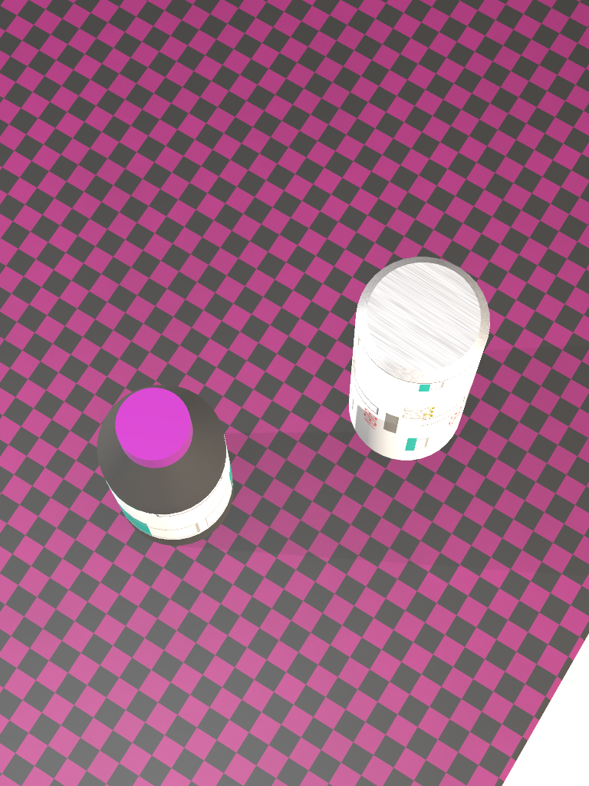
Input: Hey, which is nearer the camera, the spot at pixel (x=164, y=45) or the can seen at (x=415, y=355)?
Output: Looks like the can seen at (x=415, y=355).
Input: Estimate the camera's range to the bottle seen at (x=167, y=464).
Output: That's 64.2 cm.
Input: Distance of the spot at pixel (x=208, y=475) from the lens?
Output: Estimated at 66.3 cm.
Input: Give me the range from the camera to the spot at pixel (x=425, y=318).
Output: About 62.9 cm.
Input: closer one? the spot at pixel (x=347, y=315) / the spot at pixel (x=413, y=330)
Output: It's the spot at pixel (x=413, y=330).
